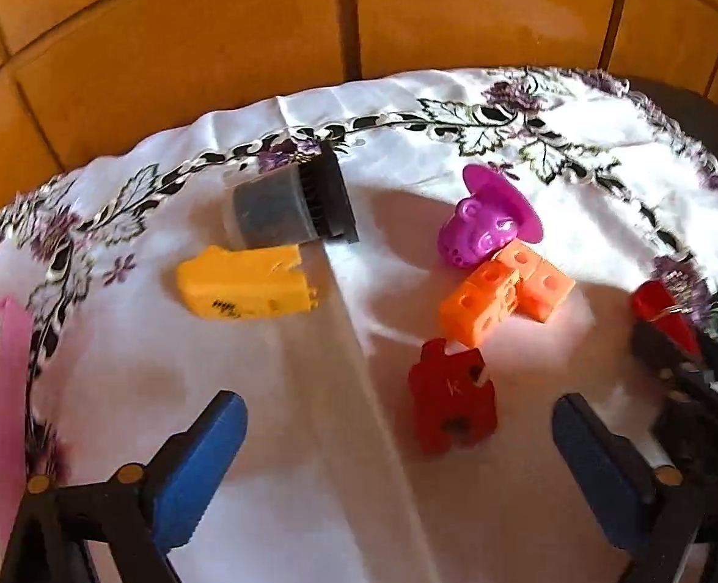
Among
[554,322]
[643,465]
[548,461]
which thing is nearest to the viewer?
[643,465]

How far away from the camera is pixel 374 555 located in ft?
0.381

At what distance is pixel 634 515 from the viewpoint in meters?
0.051

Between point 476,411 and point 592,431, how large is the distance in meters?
0.061

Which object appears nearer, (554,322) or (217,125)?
(554,322)

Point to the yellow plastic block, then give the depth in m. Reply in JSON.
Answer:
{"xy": [247, 283], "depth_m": 0.168}

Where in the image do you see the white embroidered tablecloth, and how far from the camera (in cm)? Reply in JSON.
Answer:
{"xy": [291, 396], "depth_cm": 15.9}

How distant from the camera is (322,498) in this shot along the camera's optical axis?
0.131 meters

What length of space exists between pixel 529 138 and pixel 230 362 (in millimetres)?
266

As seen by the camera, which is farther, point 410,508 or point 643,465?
point 410,508

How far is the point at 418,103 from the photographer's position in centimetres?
29.6

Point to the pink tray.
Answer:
(11, 389)

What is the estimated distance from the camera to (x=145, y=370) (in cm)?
16.9

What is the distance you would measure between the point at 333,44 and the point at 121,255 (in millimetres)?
301

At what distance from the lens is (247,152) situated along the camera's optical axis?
0.271 meters

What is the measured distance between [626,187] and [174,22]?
44.0 centimetres

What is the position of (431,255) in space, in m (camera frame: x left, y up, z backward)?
(-0.040, 0.020, -0.201)

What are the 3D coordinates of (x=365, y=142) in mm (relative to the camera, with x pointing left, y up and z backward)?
(-3, 111, -266)

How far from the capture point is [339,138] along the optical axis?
10.68 inches

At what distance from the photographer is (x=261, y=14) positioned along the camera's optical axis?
295 mm
